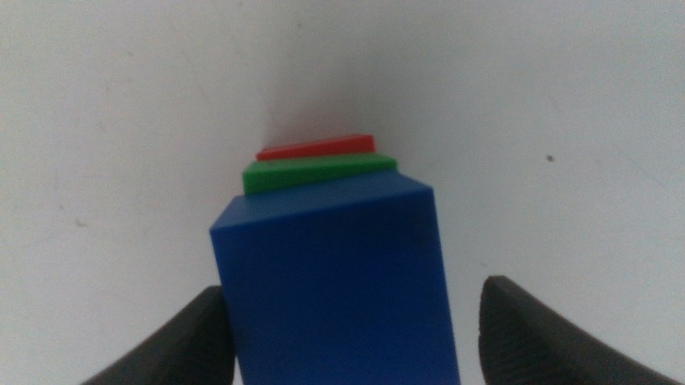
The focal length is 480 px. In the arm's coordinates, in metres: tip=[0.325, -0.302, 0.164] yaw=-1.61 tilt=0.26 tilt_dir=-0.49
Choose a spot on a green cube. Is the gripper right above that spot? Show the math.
Green cube: at (319, 170)
Going straight down, the gripper lands at: (362, 311)
Gap right in the picture ≈ -0.004 m
Gap up in the picture ≈ 0.029 m
Picture right, in the arm's axes = (cos(yaw), sin(yaw)) = (cos(-1.61), sin(-1.61)) = (-0.039, -0.999)
Picture up, in the arm's axes = (-sin(yaw), cos(yaw)) = (0.999, -0.039)
Move = gap right · picture right + gap up · picture up = -0.004 · (-0.039, -0.999) + 0.029 · (0.999, -0.039) = (0.029, 0.003) m
New position = tip + move = (0.325, -0.302) + (0.029, 0.003) = (0.354, -0.299) m
Distance to move = √(0.029² + 0.003²) = 0.029 m
Lined up (within 0.02 m)? 0.029 ≥ 0.02, so no
